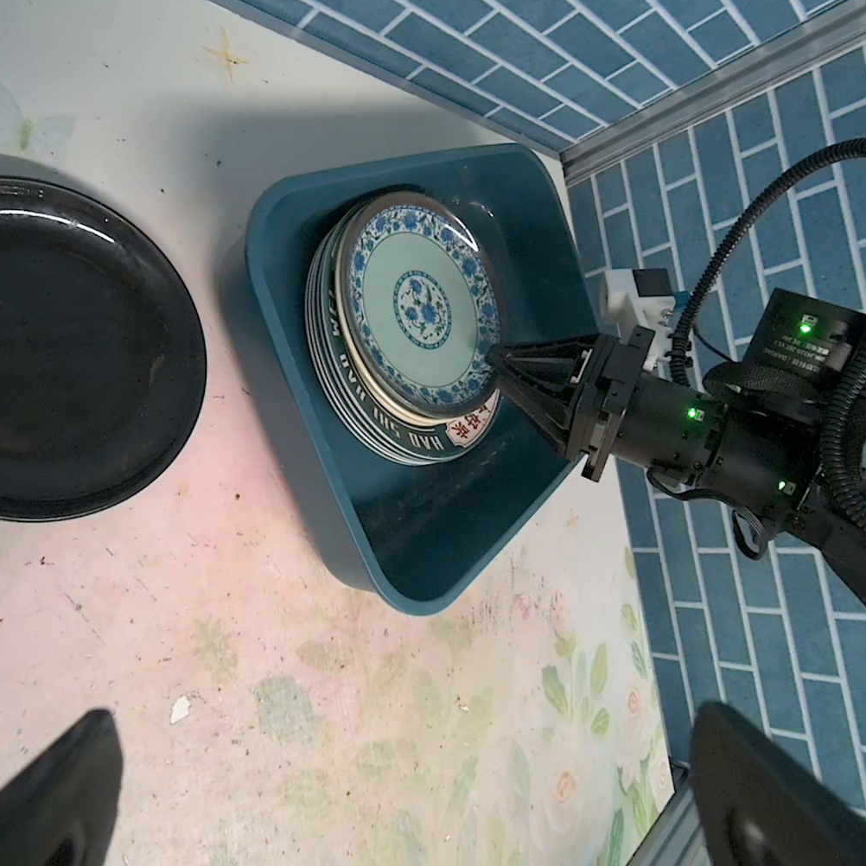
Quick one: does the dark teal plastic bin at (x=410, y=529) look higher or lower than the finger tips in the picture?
The dark teal plastic bin at (x=410, y=529) is higher in the picture.
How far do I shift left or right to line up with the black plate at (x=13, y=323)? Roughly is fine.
18 cm to the left, roughly.
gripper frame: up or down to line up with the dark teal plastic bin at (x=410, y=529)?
It's down.
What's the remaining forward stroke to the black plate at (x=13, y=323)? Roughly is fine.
20 cm in the pointing direction.
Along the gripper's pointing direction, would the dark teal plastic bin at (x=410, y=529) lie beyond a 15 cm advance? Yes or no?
yes
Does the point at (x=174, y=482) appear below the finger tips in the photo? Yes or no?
No.
